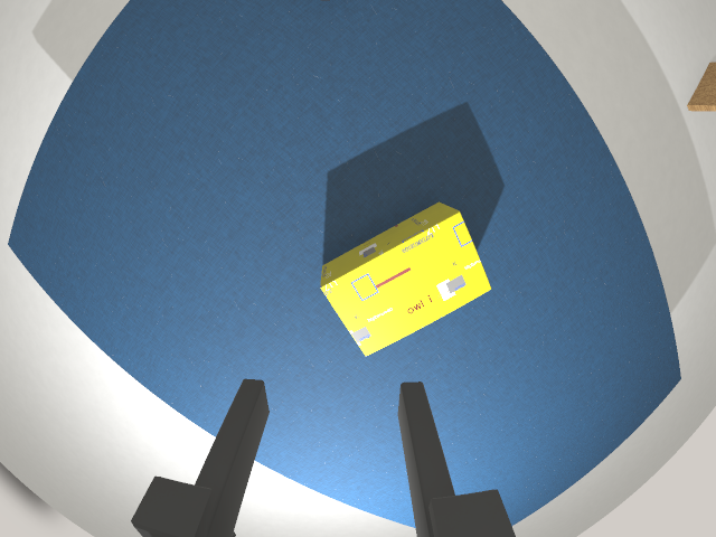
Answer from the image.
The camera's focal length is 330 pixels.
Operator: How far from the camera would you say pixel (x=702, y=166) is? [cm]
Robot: Approximately 105 centimetres.
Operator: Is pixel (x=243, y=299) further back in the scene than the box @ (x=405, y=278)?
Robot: Yes.
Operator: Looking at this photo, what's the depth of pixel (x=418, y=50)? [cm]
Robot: Approximately 38 centimetres.
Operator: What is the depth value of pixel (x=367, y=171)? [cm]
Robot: Approximately 43 centimetres.
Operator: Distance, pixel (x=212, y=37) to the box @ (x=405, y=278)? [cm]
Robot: Approximately 42 centimetres.
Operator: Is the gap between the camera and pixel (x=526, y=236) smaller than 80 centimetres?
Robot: Yes.
